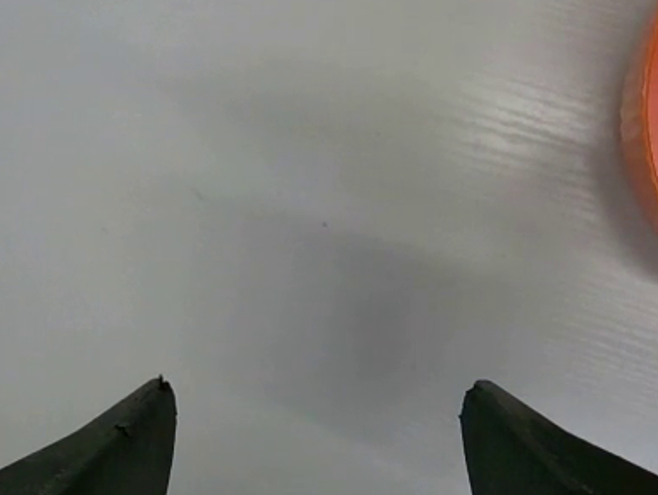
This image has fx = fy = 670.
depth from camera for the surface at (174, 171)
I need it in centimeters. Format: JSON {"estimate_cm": 32.9}
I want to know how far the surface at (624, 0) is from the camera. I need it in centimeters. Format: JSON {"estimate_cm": 26.5}
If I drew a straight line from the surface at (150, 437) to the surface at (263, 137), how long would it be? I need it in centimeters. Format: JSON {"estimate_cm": 20.7}
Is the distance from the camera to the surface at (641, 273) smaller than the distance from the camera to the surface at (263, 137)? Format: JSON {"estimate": true}
